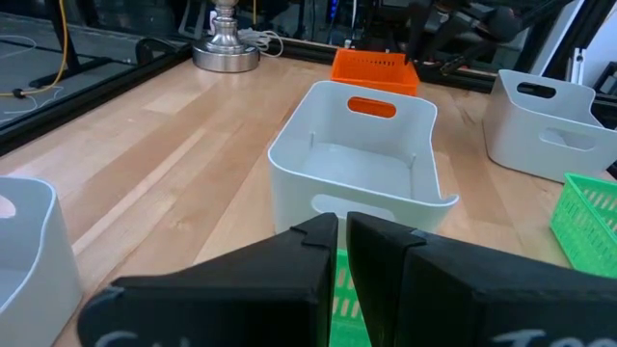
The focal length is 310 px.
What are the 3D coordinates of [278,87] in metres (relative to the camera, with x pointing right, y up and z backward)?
(-0.059, 0.160, -0.559)

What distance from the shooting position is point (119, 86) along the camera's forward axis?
0.468 meters

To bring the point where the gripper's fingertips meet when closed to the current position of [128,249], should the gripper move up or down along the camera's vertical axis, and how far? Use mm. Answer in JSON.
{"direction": "down", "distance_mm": 38}

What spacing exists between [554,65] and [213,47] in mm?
671

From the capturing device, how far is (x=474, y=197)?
0.355 metres

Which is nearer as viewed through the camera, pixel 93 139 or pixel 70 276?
pixel 70 276

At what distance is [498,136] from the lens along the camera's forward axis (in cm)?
41.2

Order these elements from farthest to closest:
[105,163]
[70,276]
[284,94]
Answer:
[284,94] > [105,163] > [70,276]

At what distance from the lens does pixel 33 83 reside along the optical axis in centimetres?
248.3

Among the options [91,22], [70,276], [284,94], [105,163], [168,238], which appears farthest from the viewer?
[91,22]

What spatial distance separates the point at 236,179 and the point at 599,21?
0.705m

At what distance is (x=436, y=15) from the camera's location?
422 millimetres

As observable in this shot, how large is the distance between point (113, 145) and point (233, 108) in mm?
174

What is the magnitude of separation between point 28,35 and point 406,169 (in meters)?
3.957

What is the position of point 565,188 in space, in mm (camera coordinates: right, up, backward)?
(247, -11, -300)

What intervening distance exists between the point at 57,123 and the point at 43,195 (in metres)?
0.252

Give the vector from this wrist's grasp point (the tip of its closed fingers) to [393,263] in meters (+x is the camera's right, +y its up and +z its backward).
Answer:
(0.007, 0.001, 0.044)

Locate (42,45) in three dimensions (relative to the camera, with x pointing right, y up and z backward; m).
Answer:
(-2.437, 1.190, -2.807)

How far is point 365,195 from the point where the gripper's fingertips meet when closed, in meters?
0.104

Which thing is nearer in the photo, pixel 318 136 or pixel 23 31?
pixel 318 136

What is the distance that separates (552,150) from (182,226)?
42.8 cm

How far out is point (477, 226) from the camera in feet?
1.033

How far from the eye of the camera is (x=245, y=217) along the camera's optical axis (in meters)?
0.286

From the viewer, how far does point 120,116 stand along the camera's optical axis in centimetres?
41.2

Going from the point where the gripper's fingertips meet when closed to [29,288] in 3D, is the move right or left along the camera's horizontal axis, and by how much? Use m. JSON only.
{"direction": "left", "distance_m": 0.151}

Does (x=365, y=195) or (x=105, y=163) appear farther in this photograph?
(x=105, y=163)

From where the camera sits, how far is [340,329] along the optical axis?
193 mm
